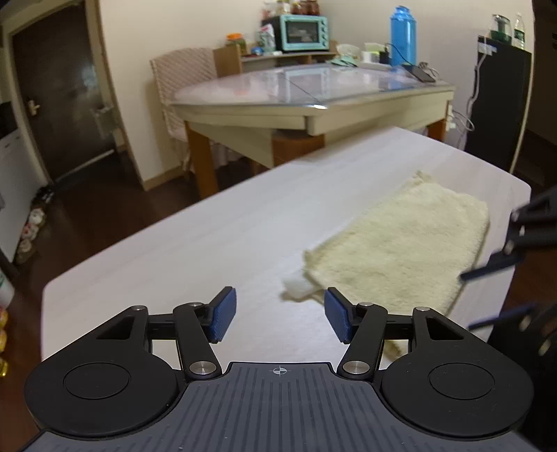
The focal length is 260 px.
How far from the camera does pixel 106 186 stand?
2016 mm

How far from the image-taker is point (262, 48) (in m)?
1.604

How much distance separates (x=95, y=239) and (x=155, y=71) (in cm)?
115.3

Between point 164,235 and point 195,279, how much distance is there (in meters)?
0.105

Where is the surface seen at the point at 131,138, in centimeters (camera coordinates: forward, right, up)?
(153.9, -103.5, 63.5)

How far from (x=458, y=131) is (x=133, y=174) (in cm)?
249.6

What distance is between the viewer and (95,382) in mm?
46

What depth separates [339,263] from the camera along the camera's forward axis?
0.876 feet

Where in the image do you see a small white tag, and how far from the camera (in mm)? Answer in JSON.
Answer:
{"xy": [296, 287], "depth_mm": 249}

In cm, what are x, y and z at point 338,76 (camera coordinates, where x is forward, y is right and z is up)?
(78.5, 20.8, 53.7)

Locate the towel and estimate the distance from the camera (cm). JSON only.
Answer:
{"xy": [404, 254], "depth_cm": 26.4}

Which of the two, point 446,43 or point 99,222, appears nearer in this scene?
point 446,43

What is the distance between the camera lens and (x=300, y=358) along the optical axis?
0.627ft

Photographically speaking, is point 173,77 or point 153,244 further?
point 173,77

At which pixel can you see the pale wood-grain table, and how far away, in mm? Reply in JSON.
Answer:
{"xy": [209, 236], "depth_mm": 322}

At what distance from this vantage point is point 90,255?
129.5 centimetres

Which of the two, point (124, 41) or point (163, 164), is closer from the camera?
point (124, 41)

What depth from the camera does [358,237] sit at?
0.964 feet

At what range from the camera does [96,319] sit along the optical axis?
22.5 centimetres

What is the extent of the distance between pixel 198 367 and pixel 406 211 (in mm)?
321
